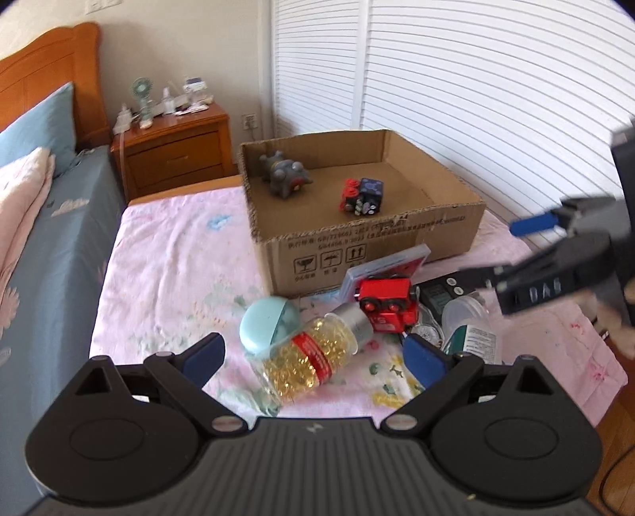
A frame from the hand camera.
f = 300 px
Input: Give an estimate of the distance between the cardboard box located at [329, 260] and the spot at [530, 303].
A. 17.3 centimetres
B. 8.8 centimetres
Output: A
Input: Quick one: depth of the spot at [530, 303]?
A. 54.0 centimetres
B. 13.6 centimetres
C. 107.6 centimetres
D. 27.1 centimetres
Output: B
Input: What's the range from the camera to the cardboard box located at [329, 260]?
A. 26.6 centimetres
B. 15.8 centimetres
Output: A
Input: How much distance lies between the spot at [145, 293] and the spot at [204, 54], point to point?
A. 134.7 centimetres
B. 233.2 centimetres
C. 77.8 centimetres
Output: A
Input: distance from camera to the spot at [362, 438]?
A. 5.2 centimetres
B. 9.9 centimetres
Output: A
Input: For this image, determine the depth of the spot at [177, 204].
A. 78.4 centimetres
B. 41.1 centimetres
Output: B
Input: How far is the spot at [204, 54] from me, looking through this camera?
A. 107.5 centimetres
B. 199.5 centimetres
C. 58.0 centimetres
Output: A
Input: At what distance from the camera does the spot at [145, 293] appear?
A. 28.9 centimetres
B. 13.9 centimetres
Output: A
